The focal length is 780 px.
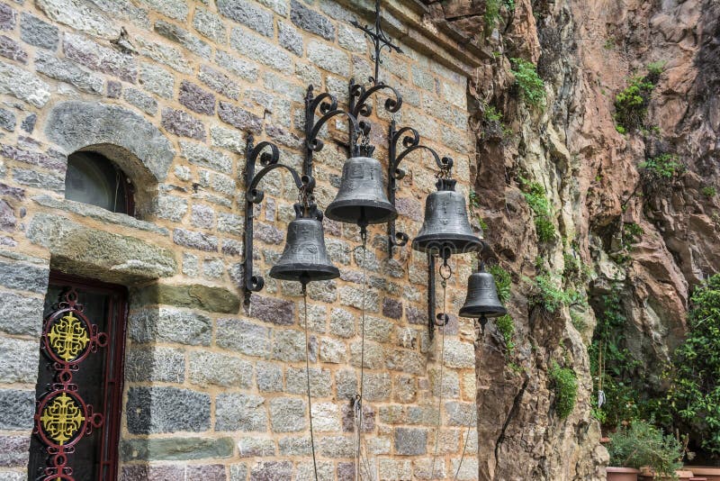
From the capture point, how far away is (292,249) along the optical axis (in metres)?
4.20

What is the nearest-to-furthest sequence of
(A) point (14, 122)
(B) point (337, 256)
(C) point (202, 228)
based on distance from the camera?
(A) point (14, 122) → (C) point (202, 228) → (B) point (337, 256)

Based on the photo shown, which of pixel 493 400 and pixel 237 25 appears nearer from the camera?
pixel 237 25

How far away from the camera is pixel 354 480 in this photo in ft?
15.5

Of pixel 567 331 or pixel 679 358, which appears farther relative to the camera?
pixel 679 358

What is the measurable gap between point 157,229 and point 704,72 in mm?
12664

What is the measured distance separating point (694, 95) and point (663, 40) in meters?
1.20

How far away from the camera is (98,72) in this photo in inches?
148

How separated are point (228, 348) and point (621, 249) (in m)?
10.0

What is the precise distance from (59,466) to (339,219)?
6.54ft

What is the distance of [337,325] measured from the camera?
484cm

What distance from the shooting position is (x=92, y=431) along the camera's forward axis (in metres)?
3.77

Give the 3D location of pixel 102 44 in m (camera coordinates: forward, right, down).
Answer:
(3.82, -1.27, -0.96)

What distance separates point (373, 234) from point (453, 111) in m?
1.50

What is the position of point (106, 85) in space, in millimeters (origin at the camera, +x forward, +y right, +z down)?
(3797, -1240, -760)

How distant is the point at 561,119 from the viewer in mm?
11055

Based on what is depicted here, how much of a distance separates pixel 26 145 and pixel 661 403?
11264 mm

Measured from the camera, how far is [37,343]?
3.34m

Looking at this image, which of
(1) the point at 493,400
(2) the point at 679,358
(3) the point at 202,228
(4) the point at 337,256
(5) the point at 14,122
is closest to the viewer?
(5) the point at 14,122

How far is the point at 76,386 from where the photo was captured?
3719mm

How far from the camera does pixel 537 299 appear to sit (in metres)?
8.68

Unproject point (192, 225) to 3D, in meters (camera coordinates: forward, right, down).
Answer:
(4.10, -0.89, -0.08)

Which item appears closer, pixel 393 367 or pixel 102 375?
pixel 102 375
